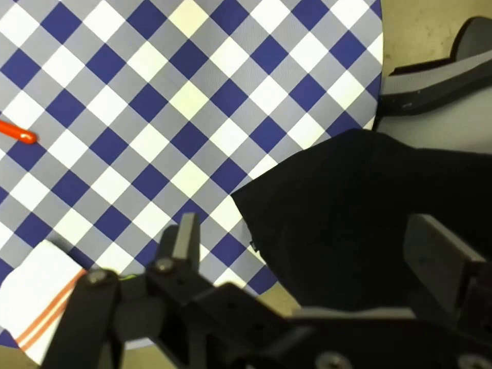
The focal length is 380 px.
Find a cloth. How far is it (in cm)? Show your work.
Location: (26, 308)
Endpoints: (12, 336), (67, 255)
Span in pixels = √((67 - 12)² + (336 - 255)²) = 98 px
Real span ≈ 13.9 cm
Distance from the camera = focal length · real span / span in pixels = 380 · 13.9 / 98 = 53.9 cm
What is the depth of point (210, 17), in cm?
54.1
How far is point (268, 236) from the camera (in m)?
0.47
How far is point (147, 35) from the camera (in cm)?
53.9
